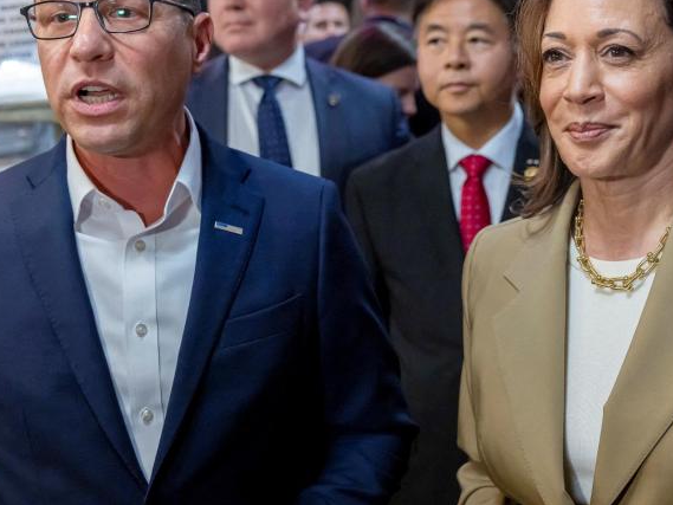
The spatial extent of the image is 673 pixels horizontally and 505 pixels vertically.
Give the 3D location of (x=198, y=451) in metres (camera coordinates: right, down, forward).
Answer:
(-0.21, 0.30, 1.78)

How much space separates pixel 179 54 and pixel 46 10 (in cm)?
21

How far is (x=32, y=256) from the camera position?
1799mm

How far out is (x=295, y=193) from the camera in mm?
1933

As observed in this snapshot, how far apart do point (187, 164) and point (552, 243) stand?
0.63 m

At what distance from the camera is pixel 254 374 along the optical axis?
181 cm

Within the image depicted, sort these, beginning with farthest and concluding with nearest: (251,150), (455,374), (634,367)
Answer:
(251,150)
(455,374)
(634,367)

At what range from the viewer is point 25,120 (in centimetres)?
310

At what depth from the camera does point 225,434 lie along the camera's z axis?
179 cm

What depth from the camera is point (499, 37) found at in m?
3.10

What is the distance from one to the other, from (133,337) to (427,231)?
1222mm

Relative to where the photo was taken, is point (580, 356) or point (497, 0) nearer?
point (580, 356)

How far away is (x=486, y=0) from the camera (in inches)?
122

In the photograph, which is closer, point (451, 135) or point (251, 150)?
point (451, 135)

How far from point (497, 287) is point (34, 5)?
2.91ft

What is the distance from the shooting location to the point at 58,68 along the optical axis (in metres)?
1.76

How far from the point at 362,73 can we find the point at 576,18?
260cm

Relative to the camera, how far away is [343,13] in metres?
5.85

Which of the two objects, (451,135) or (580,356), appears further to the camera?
(451,135)

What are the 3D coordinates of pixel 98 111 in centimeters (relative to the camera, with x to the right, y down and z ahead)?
(-36, -21, 175)

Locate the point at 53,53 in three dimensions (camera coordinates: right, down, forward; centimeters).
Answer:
(-43, -30, 177)

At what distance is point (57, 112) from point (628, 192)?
0.92 meters

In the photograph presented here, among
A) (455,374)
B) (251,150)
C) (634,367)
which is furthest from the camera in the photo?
(251,150)
